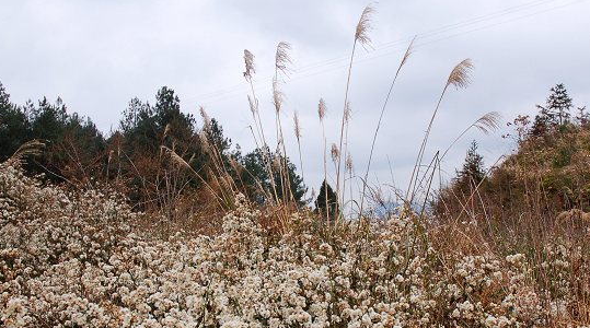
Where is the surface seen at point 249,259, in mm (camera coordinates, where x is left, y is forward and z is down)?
(315, 4257, 661)

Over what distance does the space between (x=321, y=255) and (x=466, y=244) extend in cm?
193

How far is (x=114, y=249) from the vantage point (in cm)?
613

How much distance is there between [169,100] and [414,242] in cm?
2240

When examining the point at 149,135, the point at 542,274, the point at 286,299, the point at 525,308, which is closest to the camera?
the point at 286,299

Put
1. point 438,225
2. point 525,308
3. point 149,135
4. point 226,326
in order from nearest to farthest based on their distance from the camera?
1. point 226,326
2. point 525,308
3. point 438,225
4. point 149,135

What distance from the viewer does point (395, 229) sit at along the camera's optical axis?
4398 millimetres

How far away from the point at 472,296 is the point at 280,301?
4.95ft

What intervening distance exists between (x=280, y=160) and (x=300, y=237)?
2168mm

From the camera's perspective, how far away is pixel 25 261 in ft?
20.6

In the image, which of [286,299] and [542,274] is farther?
[542,274]

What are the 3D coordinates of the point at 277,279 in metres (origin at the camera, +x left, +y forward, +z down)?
(0.09, 3.28, 0.62)

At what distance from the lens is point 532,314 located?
370 cm

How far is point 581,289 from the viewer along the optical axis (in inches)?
173

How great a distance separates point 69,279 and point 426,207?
3.69 m

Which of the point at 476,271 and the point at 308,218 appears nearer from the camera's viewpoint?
the point at 476,271

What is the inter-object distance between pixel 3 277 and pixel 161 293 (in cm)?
296

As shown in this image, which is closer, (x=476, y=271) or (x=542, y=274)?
(x=476, y=271)

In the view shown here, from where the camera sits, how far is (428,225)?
18.9ft

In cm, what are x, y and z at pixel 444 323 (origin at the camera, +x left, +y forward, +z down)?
(-91, 369, 97)

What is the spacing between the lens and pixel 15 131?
2545cm

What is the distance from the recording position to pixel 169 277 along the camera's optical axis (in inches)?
141

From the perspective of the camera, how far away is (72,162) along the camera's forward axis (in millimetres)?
13536
